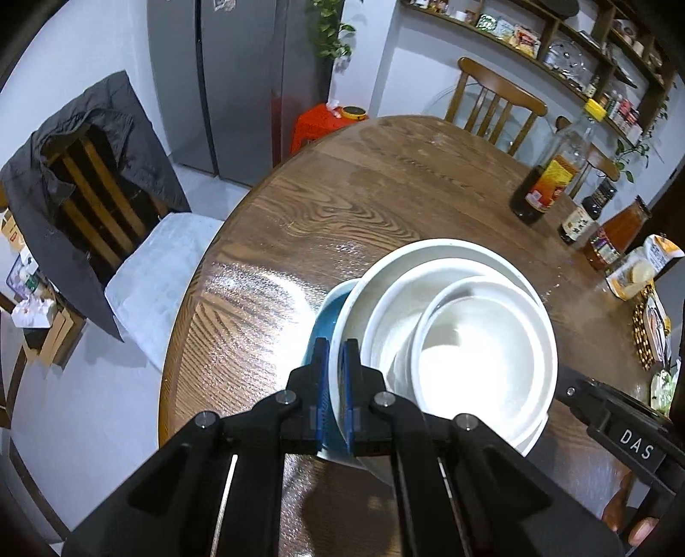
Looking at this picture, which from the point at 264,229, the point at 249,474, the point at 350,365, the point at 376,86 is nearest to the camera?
the point at 249,474

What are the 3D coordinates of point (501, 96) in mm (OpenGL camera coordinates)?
(676, 791, -764)

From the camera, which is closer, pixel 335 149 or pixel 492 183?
pixel 335 149

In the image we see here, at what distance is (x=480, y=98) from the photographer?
2.778 ft

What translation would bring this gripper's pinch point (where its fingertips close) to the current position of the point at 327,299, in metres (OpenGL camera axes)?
(-0.012, 0.021, -0.071)

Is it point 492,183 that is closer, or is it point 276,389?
point 276,389

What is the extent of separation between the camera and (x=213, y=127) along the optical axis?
3.365 feet

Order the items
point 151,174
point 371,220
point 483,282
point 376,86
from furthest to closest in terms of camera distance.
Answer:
point 376,86 → point 151,174 → point 371,220 → point 483,282

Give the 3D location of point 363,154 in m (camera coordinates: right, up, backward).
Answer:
(0.029, 0.190, -0.363)

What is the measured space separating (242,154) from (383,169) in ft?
3.50

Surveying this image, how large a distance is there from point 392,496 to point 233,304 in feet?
0.71

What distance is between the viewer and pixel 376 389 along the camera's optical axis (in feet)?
0.27

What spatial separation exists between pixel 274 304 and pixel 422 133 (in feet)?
1.41

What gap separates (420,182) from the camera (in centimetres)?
34.9

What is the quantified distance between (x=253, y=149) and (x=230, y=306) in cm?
112.4

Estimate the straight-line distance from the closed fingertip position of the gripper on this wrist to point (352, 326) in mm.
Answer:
16

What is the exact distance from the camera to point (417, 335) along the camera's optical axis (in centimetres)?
10.3

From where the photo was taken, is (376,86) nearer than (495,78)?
No

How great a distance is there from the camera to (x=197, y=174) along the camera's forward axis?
4.381 feet

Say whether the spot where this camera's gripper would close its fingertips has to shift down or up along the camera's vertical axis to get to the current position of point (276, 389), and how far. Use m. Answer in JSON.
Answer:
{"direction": "down", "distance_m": 0.051}

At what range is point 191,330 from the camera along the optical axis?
0.20 meters

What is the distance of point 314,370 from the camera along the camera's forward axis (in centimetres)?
9.3

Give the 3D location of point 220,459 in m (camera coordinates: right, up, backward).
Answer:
(-0.036, -0.052, -0.057)

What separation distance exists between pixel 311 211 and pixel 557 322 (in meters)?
0.36

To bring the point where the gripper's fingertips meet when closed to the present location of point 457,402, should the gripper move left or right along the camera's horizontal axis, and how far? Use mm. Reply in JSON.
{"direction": "right", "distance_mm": 60}

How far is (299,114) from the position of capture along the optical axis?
1076 mm

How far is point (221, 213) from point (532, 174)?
1302 mm
